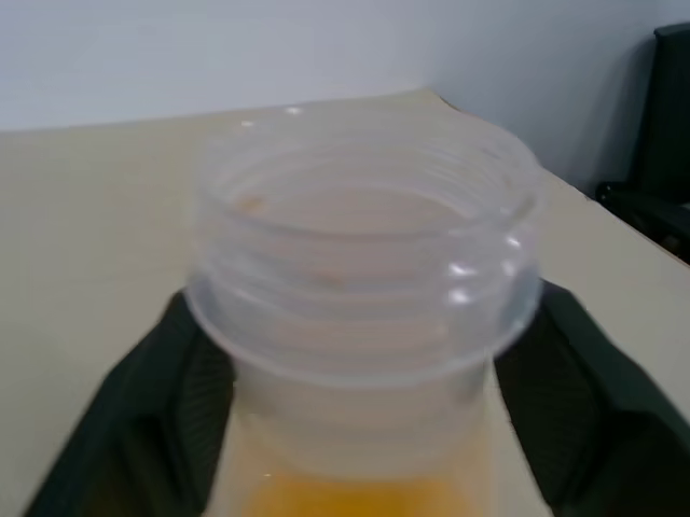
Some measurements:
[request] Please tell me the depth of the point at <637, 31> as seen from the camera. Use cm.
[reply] Estimated at 76.7 cm.
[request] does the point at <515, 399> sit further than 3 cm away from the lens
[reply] yes
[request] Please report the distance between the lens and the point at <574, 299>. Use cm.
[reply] 7.5 cm from the camera.
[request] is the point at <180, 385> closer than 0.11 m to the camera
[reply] yes
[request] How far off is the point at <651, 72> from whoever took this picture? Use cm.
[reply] Roughly 78.6 cm.
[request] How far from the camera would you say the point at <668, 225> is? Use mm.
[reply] Approximately 702 mm.
